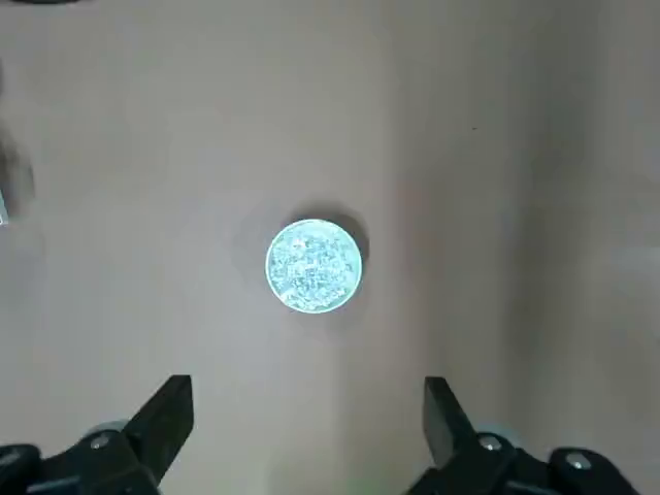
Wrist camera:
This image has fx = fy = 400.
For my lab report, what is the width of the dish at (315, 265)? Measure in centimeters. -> 13.8 cm.
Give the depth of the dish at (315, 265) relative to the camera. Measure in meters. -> 0.582 m.
